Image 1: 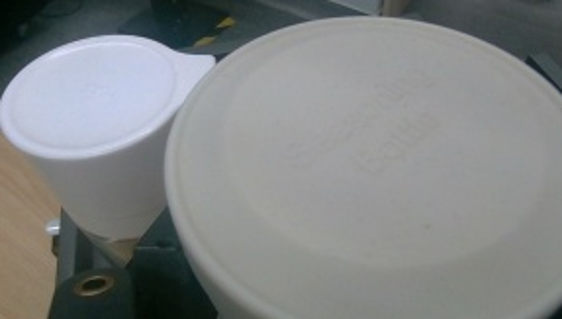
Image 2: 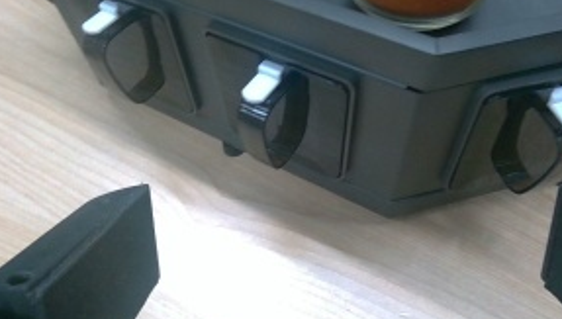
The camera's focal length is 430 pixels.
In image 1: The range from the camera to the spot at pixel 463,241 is 5.6 cm.
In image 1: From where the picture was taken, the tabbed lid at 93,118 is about 12.8 cm away.
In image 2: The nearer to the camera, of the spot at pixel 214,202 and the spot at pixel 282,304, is the spot at pixel 282,304.
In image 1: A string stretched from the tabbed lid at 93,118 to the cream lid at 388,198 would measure 9.9 cm.
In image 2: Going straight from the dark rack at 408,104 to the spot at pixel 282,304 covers 13.2 cm.
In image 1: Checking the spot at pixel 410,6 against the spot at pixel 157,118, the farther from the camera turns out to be the spot at pixel 410,6.
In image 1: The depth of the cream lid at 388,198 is 6.0 cm.
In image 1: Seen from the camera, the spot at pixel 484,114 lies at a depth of 6.9 cm.
